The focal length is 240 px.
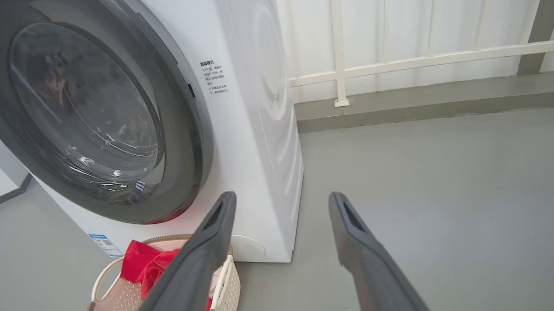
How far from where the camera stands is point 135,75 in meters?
0.35

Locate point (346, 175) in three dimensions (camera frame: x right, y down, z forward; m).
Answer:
(0.271, 0.078, 0.918)

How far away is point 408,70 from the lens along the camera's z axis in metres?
1.33

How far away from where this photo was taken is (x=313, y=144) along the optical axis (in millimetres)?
1174

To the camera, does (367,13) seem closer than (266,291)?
No

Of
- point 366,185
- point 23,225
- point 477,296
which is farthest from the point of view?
point 23,225

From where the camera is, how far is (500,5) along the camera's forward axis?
3.442 ft

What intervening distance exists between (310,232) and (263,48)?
0.52 metres

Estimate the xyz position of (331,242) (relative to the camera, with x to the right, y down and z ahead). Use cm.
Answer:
(15.5, 25.2, 65.4)

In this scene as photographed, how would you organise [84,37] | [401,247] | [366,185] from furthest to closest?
[366,185]
[401,247]
[84,37]

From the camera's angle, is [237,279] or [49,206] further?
[49,206]

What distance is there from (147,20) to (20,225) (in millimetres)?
1464

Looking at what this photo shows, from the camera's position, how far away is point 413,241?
0.61m

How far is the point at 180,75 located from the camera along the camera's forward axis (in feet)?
1.11

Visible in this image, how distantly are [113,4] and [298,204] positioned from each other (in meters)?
0.65

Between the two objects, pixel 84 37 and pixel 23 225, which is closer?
pixel 84 37

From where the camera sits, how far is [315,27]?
124.3cm

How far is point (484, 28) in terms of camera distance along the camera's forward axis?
3.606ft

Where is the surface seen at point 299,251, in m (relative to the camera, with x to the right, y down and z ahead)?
(0.064, 0.277, 0.646)

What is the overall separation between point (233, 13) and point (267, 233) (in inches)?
16.98

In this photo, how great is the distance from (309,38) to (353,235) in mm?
1356

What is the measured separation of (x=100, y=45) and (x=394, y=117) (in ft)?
3.89

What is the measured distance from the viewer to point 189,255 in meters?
0.07
